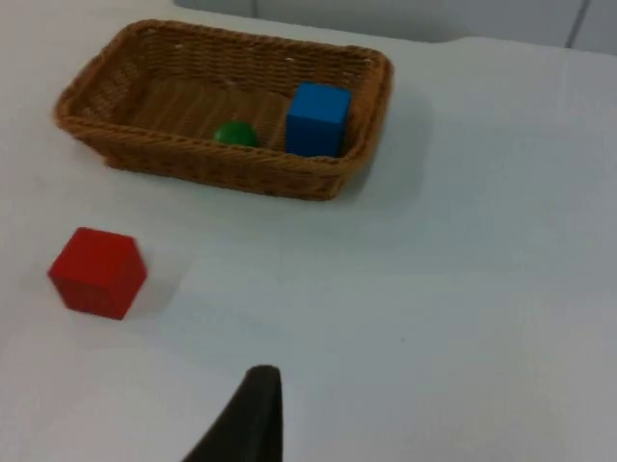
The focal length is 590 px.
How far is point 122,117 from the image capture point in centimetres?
60.0

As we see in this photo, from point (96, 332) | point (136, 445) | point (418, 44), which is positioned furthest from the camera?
point (418, 44)

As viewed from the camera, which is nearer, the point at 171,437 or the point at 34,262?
the point at 171,437

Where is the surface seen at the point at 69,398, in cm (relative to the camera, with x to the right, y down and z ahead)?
(-16.9, 10.8, 42.2)

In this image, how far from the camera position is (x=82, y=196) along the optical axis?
1.818 feet

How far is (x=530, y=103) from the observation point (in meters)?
0.63

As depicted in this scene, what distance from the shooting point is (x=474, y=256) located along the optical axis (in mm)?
497

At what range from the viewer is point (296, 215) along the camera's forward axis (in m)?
0.53

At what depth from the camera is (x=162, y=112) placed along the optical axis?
24.08 inches

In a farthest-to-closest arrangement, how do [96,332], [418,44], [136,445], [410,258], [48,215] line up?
[418,44] → [48,215] → [410,258] → [96,332] → [136,445]

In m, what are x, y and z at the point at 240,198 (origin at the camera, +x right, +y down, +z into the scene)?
(-0.063, -0.046, 0.549)

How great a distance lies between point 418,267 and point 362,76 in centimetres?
22.5

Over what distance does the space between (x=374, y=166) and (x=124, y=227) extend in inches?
9.49

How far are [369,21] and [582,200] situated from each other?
1.206ft

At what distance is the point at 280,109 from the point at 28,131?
26.3cm

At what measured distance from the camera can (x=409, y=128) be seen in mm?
610

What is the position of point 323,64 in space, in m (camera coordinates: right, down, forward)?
(0.016, -0.189, 0.607)

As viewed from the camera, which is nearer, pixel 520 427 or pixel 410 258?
pixel 520 427

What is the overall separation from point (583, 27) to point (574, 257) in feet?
1.11

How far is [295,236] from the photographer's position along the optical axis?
516mm

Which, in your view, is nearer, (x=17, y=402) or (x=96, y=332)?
(x=17, y=402)

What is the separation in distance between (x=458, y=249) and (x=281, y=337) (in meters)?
0.17

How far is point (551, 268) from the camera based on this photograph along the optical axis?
48.7 cm
